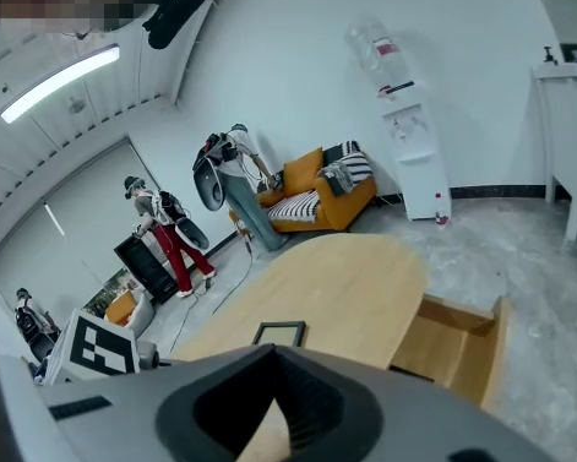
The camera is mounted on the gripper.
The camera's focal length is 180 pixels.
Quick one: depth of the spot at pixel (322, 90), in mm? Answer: 1364 mm
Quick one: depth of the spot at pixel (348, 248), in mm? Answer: 507 mm
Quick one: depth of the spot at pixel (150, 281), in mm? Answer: 2177 mm
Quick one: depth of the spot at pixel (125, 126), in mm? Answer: 2193 mm
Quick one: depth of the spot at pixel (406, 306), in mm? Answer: 269 mm
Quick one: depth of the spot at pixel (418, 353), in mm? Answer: 268 mm
